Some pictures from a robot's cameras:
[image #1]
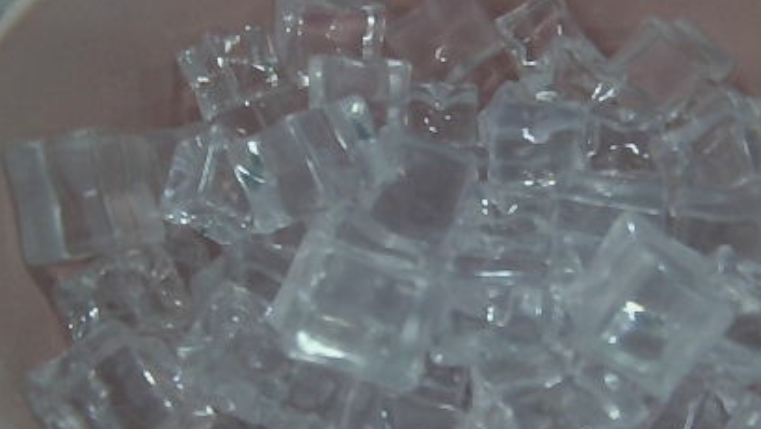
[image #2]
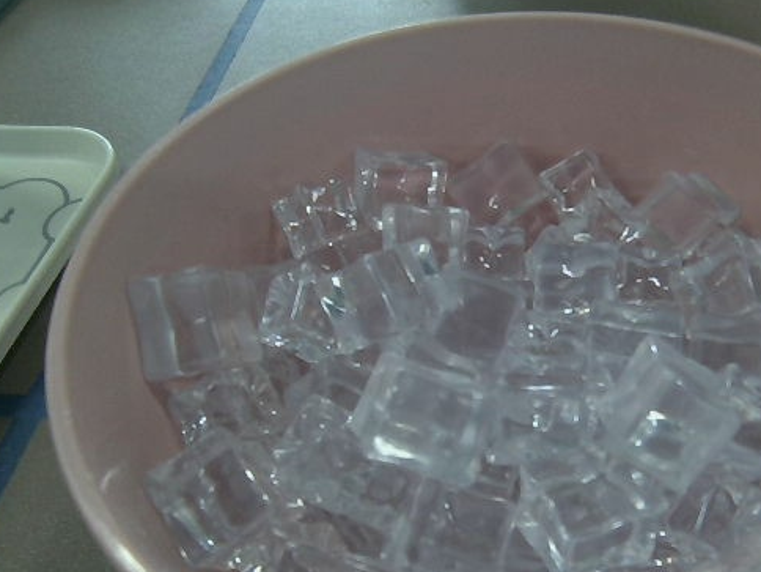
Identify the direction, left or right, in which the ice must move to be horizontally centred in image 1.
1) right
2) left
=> 1
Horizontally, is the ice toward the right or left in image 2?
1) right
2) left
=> 2
